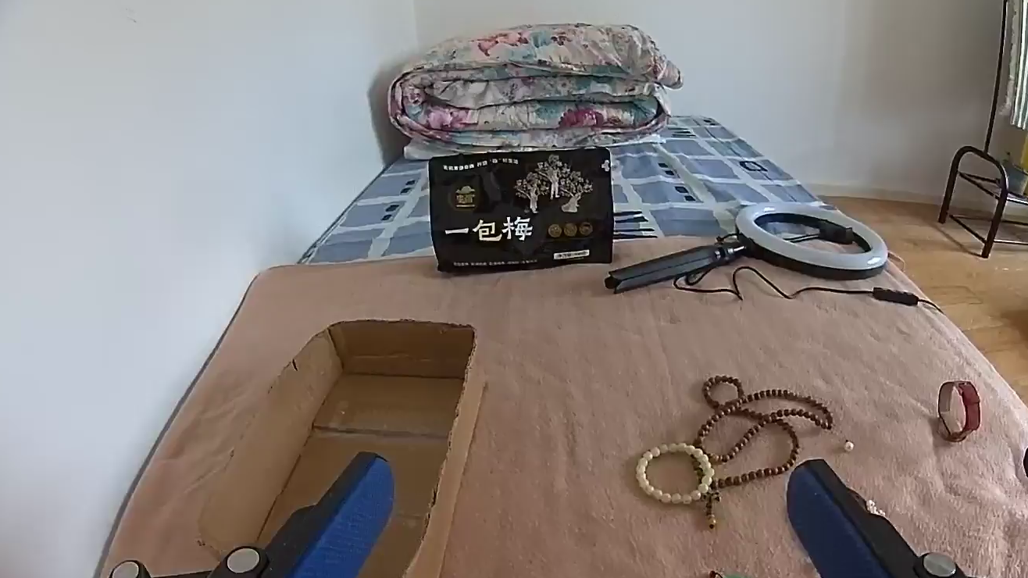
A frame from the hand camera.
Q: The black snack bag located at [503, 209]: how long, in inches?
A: 9.2
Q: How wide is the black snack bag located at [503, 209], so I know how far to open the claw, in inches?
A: 5.9
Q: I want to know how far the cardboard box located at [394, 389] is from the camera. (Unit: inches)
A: 17.0
